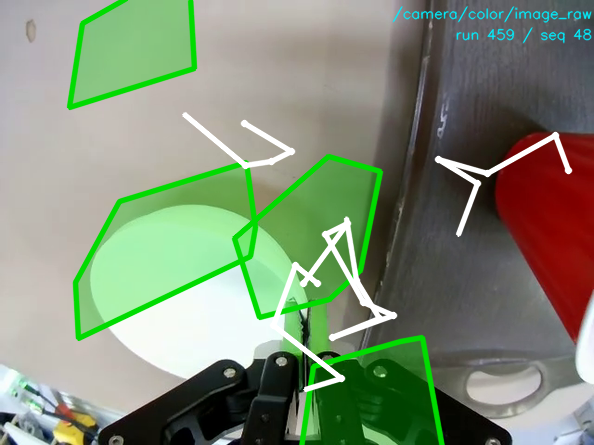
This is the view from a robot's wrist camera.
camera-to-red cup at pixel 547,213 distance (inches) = 4.2
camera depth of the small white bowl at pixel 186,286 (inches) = 5.9
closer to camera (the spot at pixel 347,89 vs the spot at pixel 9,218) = spot at pixel 347,89
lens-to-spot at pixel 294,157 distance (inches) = 6.6
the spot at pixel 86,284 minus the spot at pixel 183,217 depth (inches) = 2.9
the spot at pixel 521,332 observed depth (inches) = 8.4
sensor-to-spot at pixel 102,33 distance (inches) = 5.5
